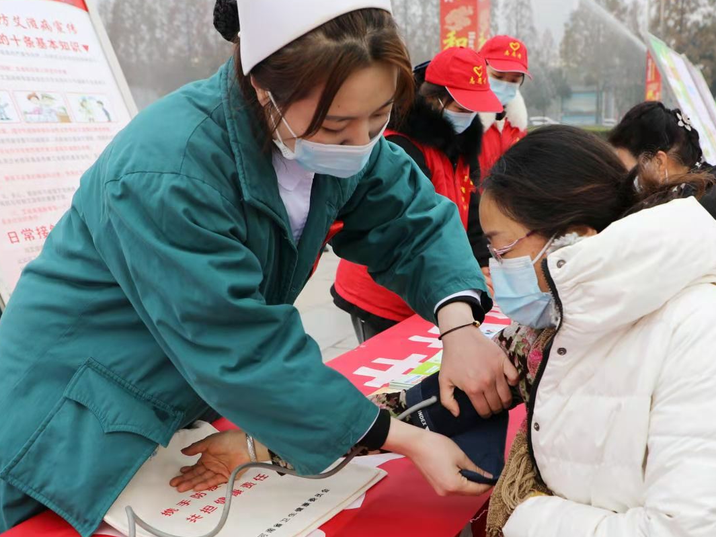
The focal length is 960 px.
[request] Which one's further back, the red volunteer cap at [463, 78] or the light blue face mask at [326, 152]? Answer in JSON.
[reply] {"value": "red volunteer cap"}
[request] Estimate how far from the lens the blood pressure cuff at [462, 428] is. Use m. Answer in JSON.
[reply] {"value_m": 1.611}
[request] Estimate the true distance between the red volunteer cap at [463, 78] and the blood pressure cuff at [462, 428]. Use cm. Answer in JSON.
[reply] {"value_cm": 143.3}
